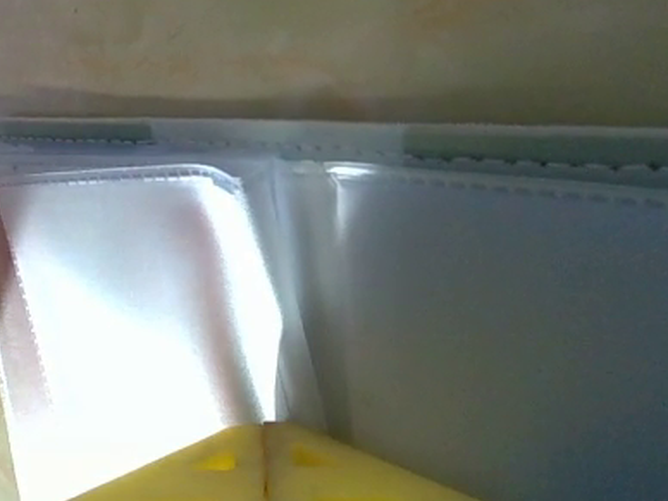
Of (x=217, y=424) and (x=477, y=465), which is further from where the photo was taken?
(x=217, y=424)

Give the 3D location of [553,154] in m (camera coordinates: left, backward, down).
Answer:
(-0.021, -0.067, -0.009)

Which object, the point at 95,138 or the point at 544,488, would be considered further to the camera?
the point at 95,138

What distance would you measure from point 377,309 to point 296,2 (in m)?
0.038

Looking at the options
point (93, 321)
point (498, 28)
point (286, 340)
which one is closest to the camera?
point (498, 28)

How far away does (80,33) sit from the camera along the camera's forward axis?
10.5 cm

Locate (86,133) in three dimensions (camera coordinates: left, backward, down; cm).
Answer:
(4.3, -11.1, -2.0)

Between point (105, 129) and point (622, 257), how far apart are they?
0.263 ft

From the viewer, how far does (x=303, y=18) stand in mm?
79

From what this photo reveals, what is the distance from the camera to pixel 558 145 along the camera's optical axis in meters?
0.066

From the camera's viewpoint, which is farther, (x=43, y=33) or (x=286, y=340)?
(x=43, y=33)

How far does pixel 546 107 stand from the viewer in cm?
6.6

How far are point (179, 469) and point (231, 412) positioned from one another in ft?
0.069

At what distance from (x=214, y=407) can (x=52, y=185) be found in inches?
1.74

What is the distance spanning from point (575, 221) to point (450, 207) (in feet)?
0.040

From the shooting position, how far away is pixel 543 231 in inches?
2.64

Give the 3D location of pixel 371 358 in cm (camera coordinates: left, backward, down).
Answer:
(-0.4, -8.3, 1.3)

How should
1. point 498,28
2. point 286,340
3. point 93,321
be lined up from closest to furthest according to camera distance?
point 498,28
point 286,340
point 93,321

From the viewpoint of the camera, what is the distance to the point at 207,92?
0.092 meters

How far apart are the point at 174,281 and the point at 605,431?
57 mm

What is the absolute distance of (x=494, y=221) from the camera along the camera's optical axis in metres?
0.069

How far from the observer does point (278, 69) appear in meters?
0.084

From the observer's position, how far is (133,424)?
113 millimetres
